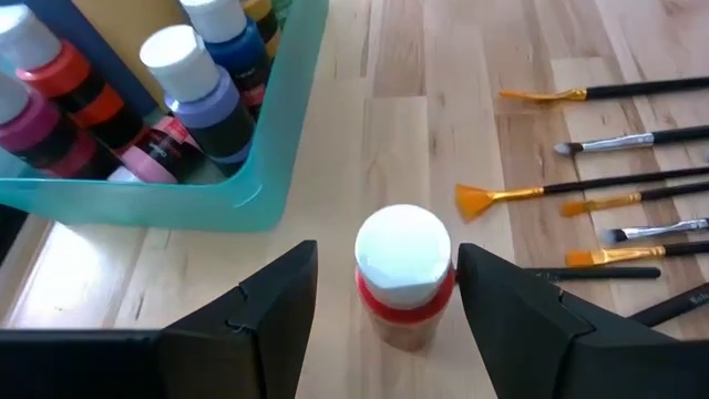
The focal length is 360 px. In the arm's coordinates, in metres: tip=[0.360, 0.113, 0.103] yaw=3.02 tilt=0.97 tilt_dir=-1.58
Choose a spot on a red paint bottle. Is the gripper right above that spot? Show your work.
Red paint bottle: at (403, 276)
Where the gripper would land: (389, 265)
Error right in the image ≈ 0.004 m
Error up in the image ≈ -0.009 m
Image right, in the arm's axes = (cos(yaw), sin(yaw)) = (cos(3.02), sin(3.02)) = (-0.993, 0.121)
Image up, in the arm's axes = (-sin(yaw), cos(yaw)) = (-0.121, -0.993)
Move = error right × image right + error up × image up = 0.004 × (-0.993, 0.121) + (-0.009) × (-0.121, -0.993) = (-0.003, 0.009) m
Target = tip + move = (0.360, 0.113) + (-0.003, 0.009) = (0.357, 0.122) m
Length of the move = √((-0.003)² + 0.009²) = 0.009 m
Lined up (within 0.02 m)? 0.009 < 0.02, so yes
